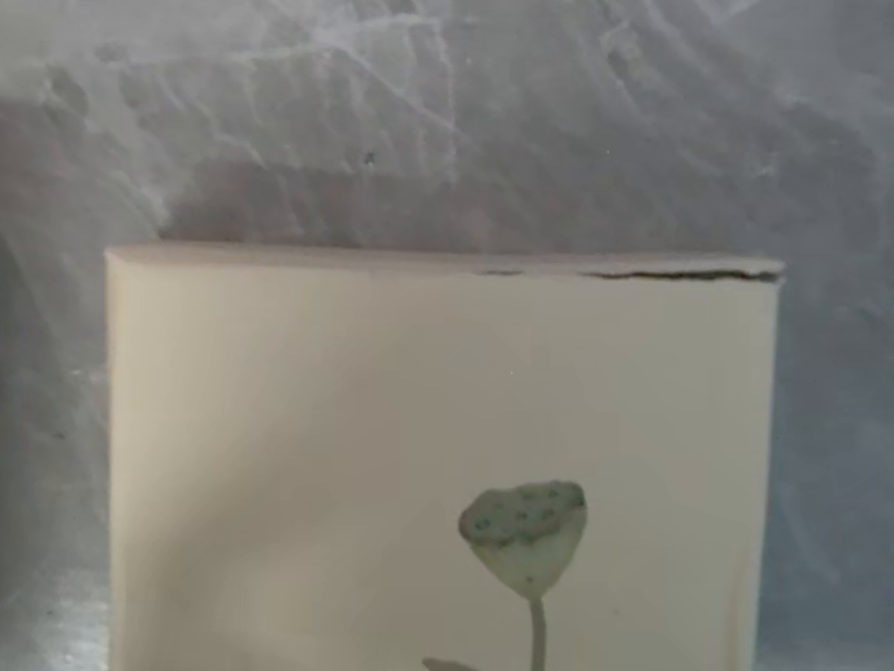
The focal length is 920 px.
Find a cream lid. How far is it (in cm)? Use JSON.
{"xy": [338, 558], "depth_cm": 11.9}
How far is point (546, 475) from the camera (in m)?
0.119
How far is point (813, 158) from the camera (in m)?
0.141
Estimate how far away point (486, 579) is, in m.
0.119
